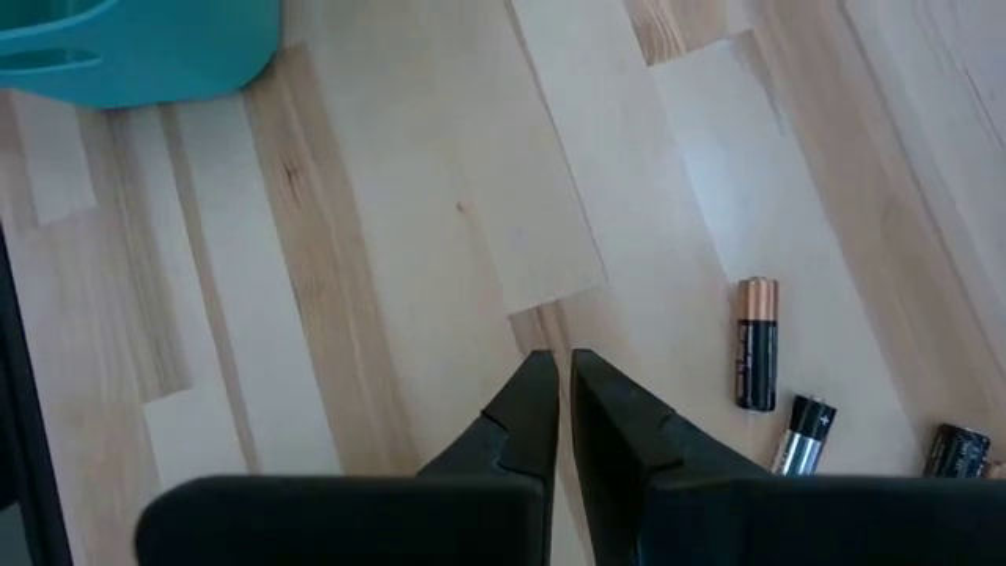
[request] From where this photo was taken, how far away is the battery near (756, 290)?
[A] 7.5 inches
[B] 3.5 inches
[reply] [A] 7.5 inches
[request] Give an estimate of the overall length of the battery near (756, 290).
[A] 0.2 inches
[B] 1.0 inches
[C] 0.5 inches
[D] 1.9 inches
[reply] [D] 1.9 inches
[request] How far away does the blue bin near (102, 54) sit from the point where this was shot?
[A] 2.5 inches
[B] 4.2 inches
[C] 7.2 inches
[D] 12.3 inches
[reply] [C] 7.2 inches
